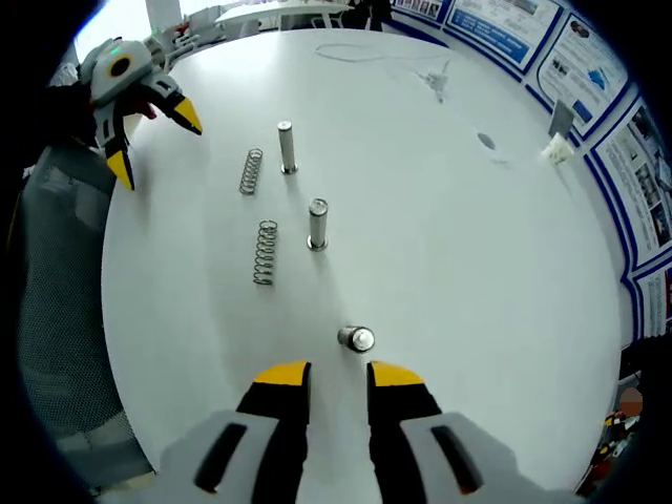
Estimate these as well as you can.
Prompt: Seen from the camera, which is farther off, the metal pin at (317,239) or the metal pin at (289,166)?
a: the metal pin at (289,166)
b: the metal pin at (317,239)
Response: a: the metal pin at (289,166)

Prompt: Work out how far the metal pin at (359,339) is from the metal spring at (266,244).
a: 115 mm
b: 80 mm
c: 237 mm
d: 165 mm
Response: a: 115 mm

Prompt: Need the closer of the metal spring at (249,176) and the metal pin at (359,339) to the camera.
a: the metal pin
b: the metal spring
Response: a: the metal pin

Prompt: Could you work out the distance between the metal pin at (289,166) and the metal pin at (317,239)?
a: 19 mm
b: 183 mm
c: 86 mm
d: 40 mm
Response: c: 86 mm

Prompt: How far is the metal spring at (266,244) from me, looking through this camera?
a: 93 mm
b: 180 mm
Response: b: 180 mm

